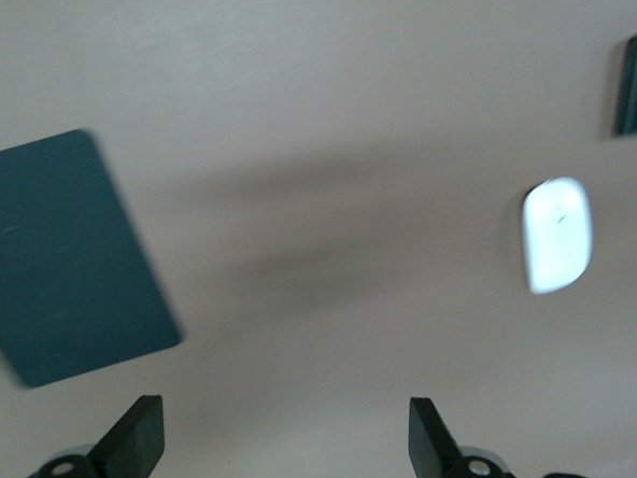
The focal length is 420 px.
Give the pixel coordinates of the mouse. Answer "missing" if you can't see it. (557,234)
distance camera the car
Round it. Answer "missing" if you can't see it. missing
